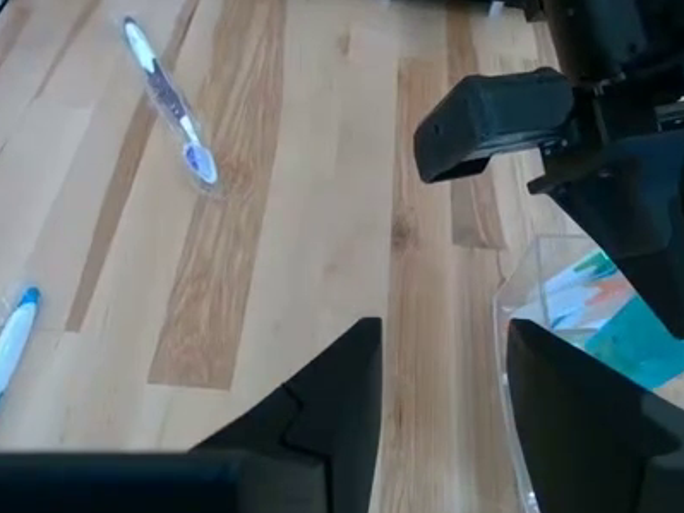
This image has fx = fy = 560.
> Compute the depth of pixel (566,398) in camera coordinates.
The z-distance from the camera to pixel (566,398) is 7.4 centimeters.
> How far back from the lens is pixel (143,181)?
Seen from the camera, pixel (143,181) lies at a depth of 38.9 centimeters.
> Estimate how far from the lens pixel (306,234) is.
The range from the camera to pixel (306,234) is 37.9 centimeters.
> Depth to pixel (352,21), please.
The distance from the camera to pixel (352,21) is 49.9 centimeters.
> Compute the depth of pixel (112,28) in camera coordinates.
Pixel (112,28) is at a depth of 46.3 centimeters.
> Determine whether pixel (611,357) is positioned at a distance of less than 40 centimeters from the camera.
Yes
> For this image, determine the depth of pixel (175,474).
The distance between the lens and pixel (175,474) is 3.7 centimeters.
